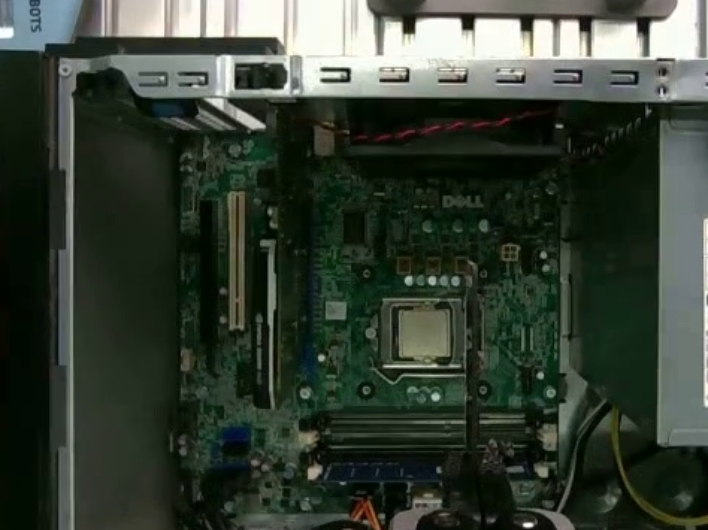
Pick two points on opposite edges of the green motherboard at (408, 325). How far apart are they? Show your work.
Physical size ~ 24.2 cm
Edges: (181, 323), (557, 327)
Apparent size = sqrt((557 - 181)**2 + (327 - 323)**2) = 376 px
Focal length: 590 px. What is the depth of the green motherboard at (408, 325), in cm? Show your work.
Depth = focal length * physical size / apparent size = 590 * 24.2 / 376 = 38.0 cm
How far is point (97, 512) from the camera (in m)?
0.268
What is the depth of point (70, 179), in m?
0.228
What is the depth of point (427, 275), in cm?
38.0
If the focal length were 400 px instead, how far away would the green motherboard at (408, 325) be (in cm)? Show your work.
Depth = focal length * physical size / apparent size = 400 * 24.2 / 376 = 25.7 cm
